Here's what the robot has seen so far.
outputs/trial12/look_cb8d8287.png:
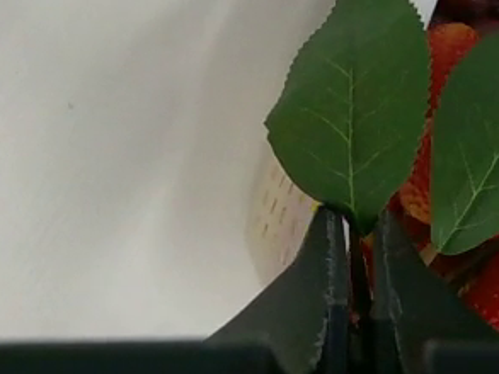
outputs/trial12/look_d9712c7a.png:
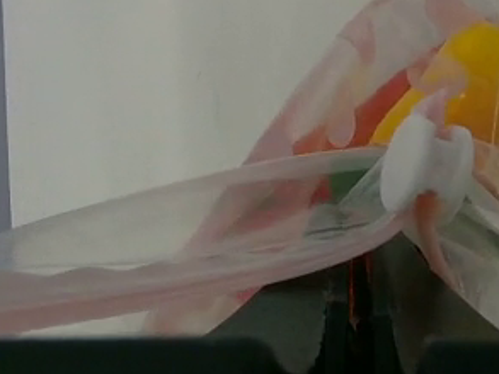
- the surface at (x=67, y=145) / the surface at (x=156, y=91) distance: 14.5 centimetres
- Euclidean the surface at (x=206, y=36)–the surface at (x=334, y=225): 38.4 centimetres
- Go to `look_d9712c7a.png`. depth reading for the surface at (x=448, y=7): 34.2 centimetres
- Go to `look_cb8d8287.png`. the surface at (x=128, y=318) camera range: 28.0 centimetres
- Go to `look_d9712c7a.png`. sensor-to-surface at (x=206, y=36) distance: 49.2 centimetres
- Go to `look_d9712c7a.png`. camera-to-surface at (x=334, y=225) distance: 13.0 centimetres
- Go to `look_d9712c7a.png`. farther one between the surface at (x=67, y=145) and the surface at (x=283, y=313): the surface at (x=67, y=145)
